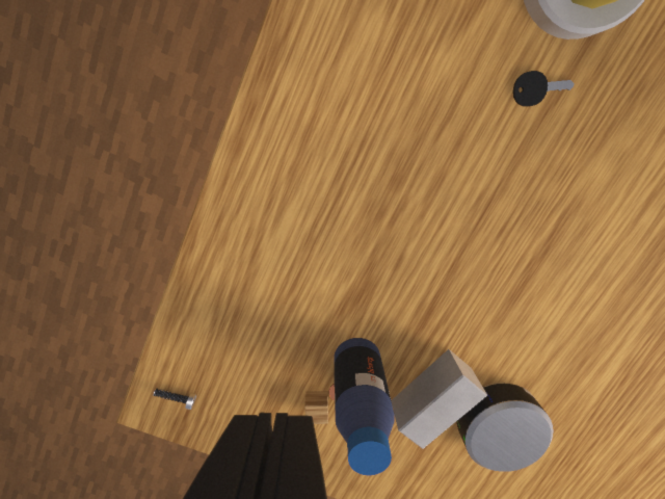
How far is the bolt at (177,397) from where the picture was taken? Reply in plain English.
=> Approximately 374 millimetres.
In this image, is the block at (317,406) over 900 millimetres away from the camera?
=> No.
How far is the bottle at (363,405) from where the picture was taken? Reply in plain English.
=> About 280 millimetres from the camera.
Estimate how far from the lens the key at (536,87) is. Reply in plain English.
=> The key at (536,87) sits about 297 millimetres away.
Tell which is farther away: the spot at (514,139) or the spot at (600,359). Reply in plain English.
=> The spot at (600,359), by depth.
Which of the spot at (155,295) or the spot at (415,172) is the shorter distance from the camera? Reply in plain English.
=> Pretty sure it's the spot at (415,172).
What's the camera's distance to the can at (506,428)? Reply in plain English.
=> Maybe 358 millimetres.
